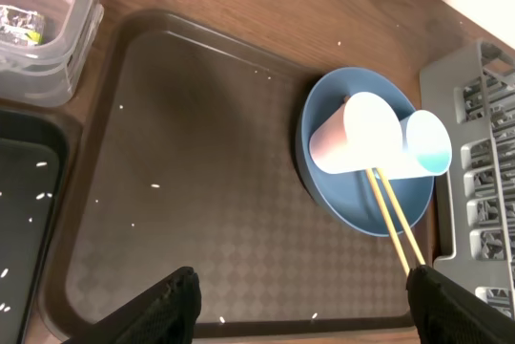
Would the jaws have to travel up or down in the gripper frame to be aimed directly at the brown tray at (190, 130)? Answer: down
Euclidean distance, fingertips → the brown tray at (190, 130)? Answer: 0.244 metres
